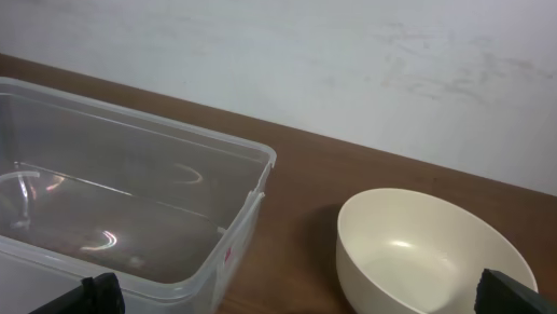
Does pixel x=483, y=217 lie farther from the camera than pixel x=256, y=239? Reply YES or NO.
YES.
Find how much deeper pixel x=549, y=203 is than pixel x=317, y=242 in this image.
Around 166 millimeters, I think.
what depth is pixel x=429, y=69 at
Looks like 539 millimeters.
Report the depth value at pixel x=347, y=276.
It's 285 millimeters away.
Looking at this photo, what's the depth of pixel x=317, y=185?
Looks like 486 millimeters.
